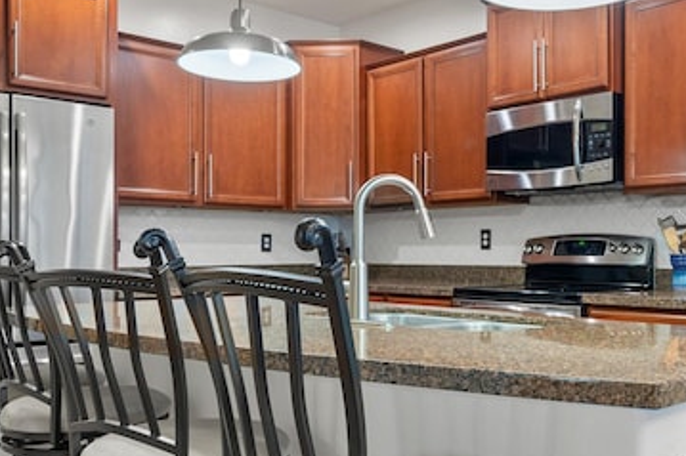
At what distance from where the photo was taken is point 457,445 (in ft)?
4.57

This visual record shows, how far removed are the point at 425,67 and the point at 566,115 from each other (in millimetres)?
1162

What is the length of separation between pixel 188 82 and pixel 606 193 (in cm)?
240

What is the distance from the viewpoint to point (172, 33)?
16.1ft

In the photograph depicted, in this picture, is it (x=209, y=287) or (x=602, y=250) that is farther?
(x=602, y=250)

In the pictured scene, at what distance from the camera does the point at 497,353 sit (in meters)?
1.35

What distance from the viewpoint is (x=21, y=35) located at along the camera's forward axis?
3.66 metres

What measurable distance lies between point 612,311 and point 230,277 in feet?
8.09

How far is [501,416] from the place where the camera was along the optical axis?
4.33 feet

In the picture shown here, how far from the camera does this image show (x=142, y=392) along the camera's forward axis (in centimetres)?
148

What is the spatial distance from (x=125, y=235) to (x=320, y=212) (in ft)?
4.52

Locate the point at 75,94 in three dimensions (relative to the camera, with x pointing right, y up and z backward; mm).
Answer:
(-1235, 617, -3791)

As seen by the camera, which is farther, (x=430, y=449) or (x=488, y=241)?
(x=488, y=241)

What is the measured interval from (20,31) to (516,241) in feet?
9.00

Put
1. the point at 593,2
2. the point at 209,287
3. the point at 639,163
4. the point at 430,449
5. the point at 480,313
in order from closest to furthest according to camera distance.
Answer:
the point at 209,287 < the point at 430,449 < the point at 593,2 < the point at 480,313 < the point at 639,163

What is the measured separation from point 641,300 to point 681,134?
786 mm

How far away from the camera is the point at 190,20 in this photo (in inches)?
195

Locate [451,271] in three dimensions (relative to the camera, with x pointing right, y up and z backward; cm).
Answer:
(69, -28, -486)

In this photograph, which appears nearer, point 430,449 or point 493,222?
point 430,449

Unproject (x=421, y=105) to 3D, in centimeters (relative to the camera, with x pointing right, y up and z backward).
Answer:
(47, 72, -460)

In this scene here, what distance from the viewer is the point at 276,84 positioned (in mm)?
4869

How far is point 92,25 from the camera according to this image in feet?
12.7

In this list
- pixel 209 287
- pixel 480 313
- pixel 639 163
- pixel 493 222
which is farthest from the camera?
pixel 493 222
